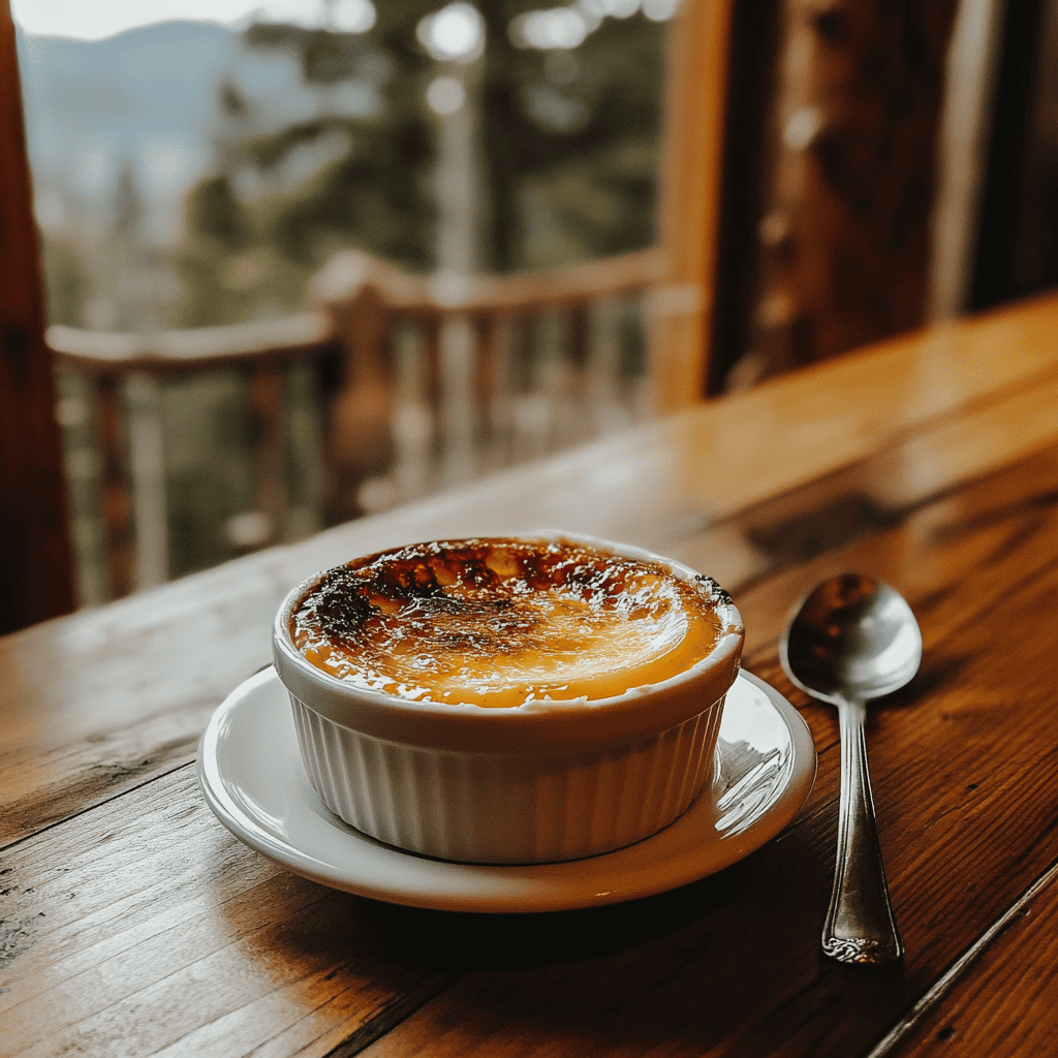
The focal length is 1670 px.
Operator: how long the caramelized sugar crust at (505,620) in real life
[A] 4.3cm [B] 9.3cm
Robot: B
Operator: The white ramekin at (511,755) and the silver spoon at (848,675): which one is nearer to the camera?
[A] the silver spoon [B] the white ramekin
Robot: B
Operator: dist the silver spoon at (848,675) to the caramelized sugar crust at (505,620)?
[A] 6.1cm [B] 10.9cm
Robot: B
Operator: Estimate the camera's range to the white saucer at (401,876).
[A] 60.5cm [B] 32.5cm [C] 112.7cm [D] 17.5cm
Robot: B
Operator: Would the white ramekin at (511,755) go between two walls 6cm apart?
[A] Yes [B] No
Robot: B
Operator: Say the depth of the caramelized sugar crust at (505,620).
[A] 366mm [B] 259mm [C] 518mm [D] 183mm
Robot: A
